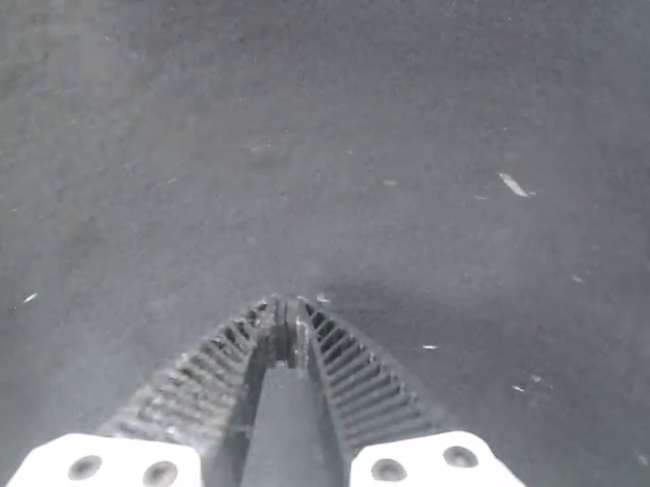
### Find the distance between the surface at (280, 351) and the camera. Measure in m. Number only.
0.121

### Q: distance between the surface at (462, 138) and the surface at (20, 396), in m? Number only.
0.156

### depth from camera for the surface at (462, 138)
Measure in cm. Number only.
13.9

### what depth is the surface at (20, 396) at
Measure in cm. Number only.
14.1

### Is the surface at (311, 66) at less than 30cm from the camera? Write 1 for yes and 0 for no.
1

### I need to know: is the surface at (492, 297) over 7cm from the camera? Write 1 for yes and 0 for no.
1

